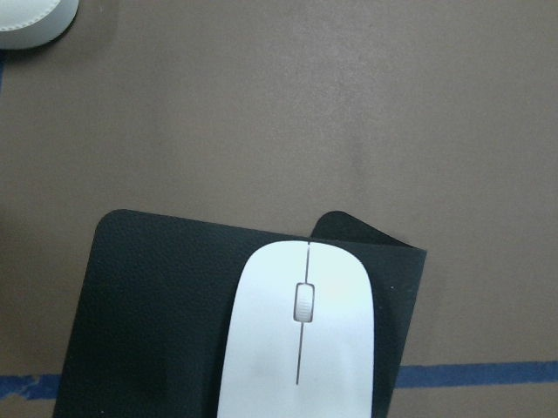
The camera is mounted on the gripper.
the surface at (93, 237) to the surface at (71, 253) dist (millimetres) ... 12
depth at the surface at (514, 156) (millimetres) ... 205
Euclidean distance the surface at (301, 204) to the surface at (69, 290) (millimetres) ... 107
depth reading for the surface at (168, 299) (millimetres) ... 172
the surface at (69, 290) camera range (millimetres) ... 171
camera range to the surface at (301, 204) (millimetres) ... 189
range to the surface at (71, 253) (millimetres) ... 174
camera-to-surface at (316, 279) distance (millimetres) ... 165
